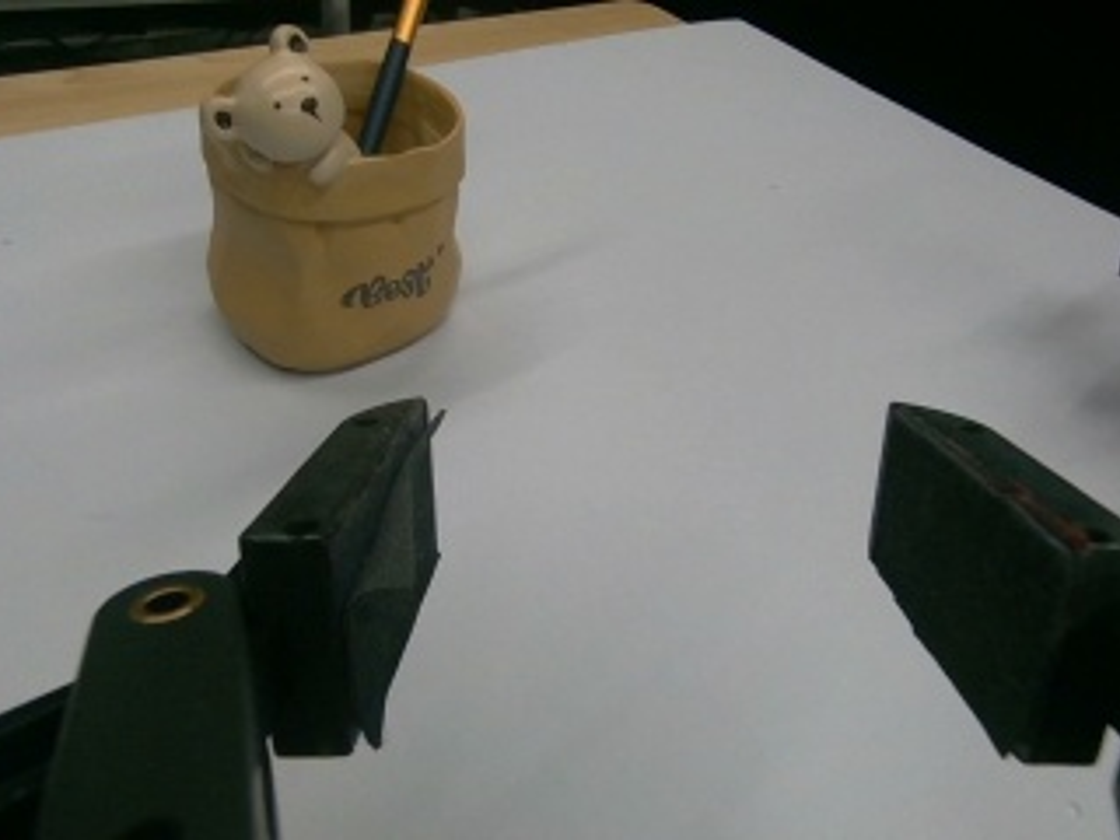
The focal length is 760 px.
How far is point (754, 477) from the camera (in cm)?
26.6
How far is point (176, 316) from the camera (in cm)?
26.7
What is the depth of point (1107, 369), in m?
0.358
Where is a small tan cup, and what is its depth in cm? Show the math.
Position in the image: (337, 257)
Edges: (213, 225), (451, 218)
Apparent span = √((451 − 213)² + (225 − 218)²) = 238 px
Real span ≈ 7.3 cm
Distance from the camera = focal length × real span ÷ apparent span = 760 × 7.3 ÷ 238 = 23.3 cm
